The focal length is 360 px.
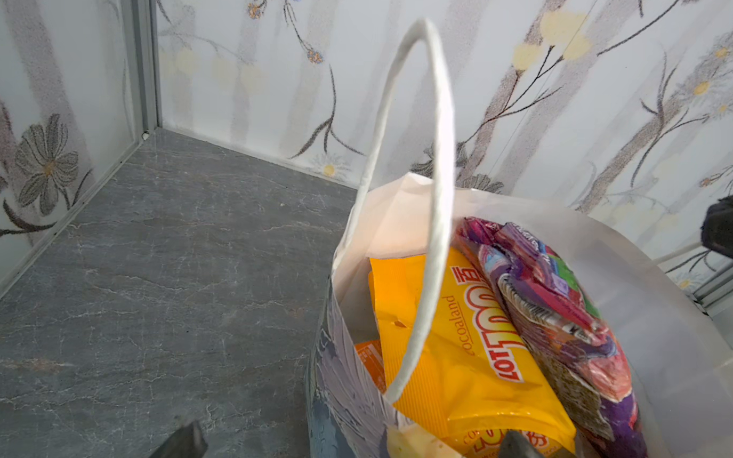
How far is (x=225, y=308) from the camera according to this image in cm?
39.7

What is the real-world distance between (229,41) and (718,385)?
0.619m

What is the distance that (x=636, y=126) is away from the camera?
2.055 feet

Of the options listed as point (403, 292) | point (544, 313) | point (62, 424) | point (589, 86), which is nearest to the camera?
point (544, 313)

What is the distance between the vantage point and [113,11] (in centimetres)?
45.8

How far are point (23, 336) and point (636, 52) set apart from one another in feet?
2.728

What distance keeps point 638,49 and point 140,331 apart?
2.463ft

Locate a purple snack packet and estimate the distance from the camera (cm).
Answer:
(569, 346), 17.3 cm

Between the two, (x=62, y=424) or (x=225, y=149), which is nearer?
(x=62, y=424)

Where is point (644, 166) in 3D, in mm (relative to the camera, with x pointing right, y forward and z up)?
(498, 672, 104)

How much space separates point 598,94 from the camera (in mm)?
595

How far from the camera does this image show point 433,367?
174mm

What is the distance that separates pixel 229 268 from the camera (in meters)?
0.436

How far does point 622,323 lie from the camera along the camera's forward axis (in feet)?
0.785

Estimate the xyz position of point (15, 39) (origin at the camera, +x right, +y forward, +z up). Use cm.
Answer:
(-33.9, 33.0, 17.0)

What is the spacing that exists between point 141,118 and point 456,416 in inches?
24.81

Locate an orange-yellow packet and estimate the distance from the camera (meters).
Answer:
[451, 367], 0.172 meters

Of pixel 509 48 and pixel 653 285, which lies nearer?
pixel 653 285

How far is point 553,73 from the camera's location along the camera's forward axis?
1.883ft
